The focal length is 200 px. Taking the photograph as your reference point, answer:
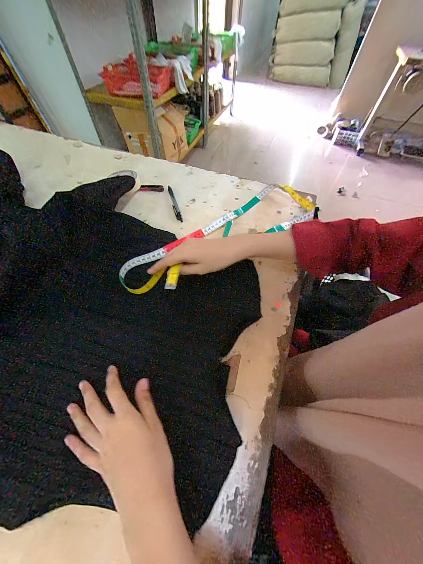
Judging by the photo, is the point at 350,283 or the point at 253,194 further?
the point at 253,194

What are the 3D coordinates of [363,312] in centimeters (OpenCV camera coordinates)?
(24.2, 4.9, 31.6)

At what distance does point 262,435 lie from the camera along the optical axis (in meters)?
0.257

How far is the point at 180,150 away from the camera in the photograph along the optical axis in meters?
1.571

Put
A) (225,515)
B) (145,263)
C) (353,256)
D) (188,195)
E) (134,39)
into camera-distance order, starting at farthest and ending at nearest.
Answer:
(134,39), (188,195), (145,263), (353,256), (225,515)

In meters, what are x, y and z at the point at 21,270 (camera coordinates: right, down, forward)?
(-0.341, -0.021, 0.357)

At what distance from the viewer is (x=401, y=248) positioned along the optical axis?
0.283 m

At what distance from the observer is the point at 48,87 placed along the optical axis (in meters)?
1.313

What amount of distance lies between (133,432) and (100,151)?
2.424 ft

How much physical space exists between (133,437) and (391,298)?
1.267 ft

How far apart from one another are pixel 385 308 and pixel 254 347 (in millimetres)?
205

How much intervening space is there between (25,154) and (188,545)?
0.918m

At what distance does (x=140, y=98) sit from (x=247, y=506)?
1.642 metres

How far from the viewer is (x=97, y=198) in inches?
16.75

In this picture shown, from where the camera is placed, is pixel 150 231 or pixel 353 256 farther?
pixel 150 231

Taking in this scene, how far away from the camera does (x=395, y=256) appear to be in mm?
288

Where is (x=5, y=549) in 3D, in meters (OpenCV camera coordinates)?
(-0.206, 0.267, 0.199)

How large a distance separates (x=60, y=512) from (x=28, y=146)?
85.6cm

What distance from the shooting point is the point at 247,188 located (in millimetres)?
541

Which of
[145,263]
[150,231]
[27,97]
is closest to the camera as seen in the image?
[145,263]

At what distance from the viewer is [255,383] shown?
288 mm

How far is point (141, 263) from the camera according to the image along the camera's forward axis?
1.249ft

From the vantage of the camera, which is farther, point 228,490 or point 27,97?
point 27,97
